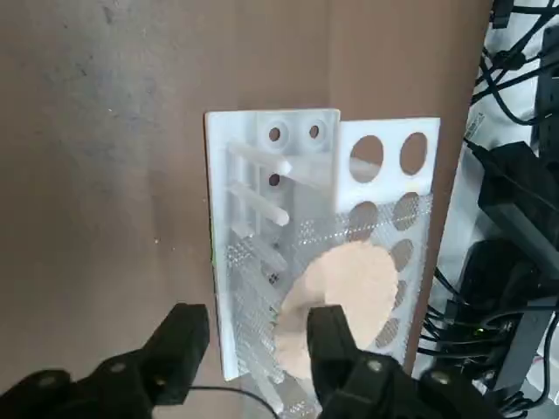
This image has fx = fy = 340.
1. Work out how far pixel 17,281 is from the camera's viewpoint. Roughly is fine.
Along the camera's viewing axis, pixel 17,281 is 19 cm out.
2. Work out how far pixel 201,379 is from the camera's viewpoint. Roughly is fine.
Along the camera's viewing axis, pixel 201,379 is 28 cm out.
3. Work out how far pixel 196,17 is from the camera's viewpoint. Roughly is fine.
Along the camera's viewing axis, pixel 196,17 is 19 cm out.
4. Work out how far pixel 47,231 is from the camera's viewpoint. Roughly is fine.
Along the camera's viewing axis, pixel 47,231 is 19 cm out.
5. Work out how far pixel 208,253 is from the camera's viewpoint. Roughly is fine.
Along the camera's viewing axis, pixel 208,253 is 25 cm out.
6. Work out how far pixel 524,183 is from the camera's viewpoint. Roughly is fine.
Along the camera's viewing axis, pixel 524,183 is 35 cm out.
